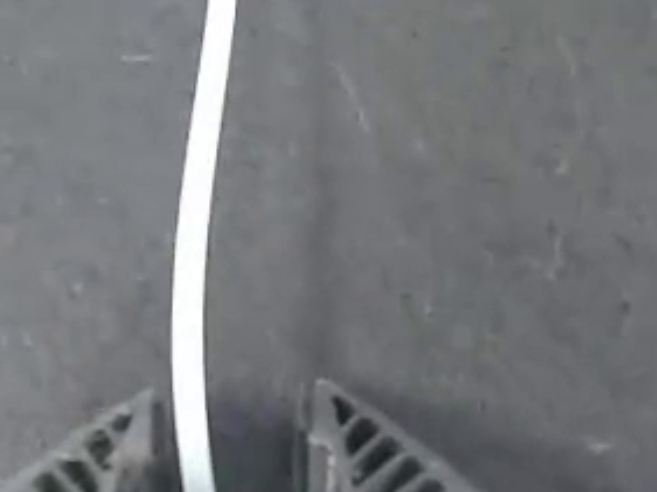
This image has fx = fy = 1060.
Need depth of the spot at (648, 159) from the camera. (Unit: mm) Approx. 155 millimeters.
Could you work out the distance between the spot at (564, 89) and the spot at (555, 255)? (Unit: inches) Approx. 1.0 inches.
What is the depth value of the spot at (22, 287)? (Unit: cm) Approx. 14.8 centimeters.
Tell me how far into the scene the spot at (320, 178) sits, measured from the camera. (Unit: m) Approx. 0.154 meters.
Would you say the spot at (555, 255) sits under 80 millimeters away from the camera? No.
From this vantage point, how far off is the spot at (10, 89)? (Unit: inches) Approx. 6.1 inches.
